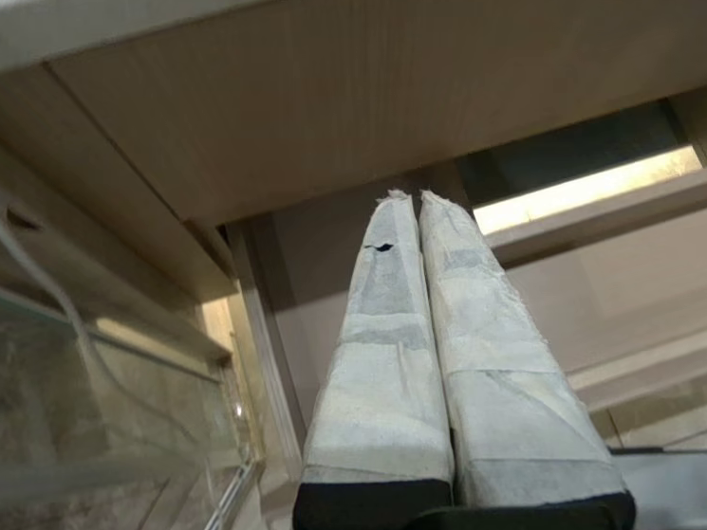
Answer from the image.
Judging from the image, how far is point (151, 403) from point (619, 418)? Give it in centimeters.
Straight line: 75.6 cm.

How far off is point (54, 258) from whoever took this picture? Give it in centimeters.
Somewhere near 46.7 cm.

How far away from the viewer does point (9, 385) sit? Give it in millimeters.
Looks like 397 mm.

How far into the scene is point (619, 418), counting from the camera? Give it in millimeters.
Roughly 1013 mm.

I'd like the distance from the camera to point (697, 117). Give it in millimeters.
Looks like 856 mm.

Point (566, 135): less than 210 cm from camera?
yes

